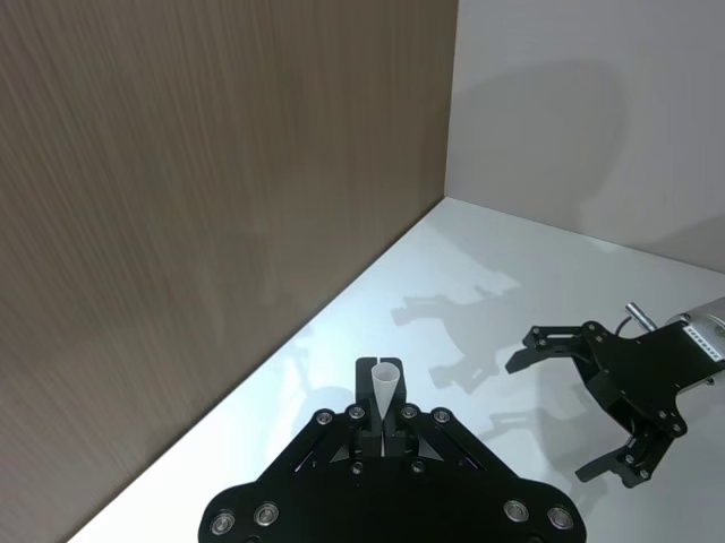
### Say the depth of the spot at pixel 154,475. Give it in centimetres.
44.8 centimetres.

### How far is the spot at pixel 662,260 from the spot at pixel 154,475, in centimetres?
75.6 centimetres.

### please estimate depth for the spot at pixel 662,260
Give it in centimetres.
69.0 centimetres.

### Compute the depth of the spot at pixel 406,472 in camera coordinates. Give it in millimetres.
130 millimetres.

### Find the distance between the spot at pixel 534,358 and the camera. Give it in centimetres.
32.2 centimetres.

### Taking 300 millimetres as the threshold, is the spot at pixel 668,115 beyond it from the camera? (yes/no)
Yes.

